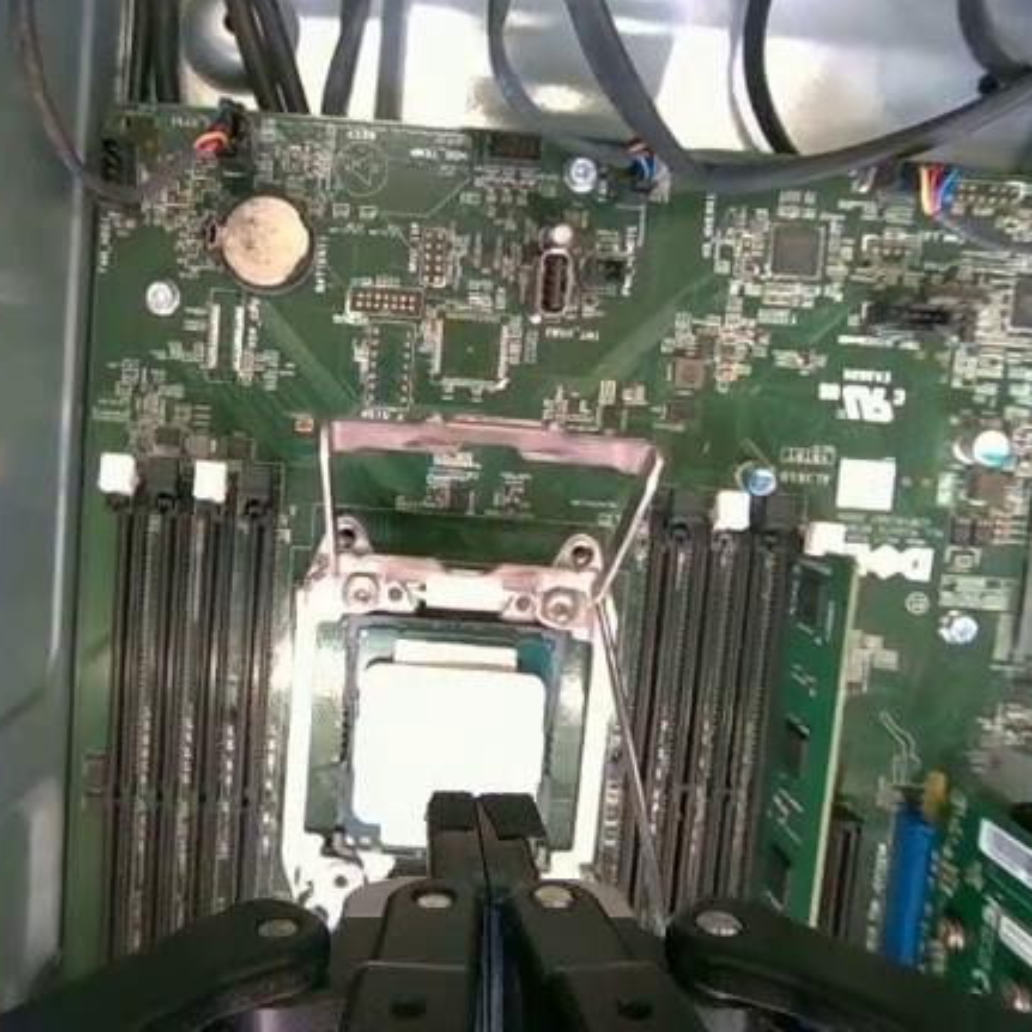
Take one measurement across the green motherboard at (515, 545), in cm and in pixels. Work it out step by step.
True span ≈ 23.0 cm
Opposite edges: (82, 545), (1030, 545)
Span in the image = 1030 − 82 = 948 px
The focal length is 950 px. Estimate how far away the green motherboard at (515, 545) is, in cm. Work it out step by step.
Distance from the camera = focal length × true span ÷ span in the image = 950 × 23.0 ÷ 948 = 23.0 cm
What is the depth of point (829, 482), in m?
0.228
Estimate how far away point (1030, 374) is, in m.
0.226
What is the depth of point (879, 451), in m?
0.227
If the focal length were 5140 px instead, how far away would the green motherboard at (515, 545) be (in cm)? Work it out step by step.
Distance from the camera = focal length × true span ÷ span in the image = 5140 × 23.0 ÷ 948 = 124.7 cm
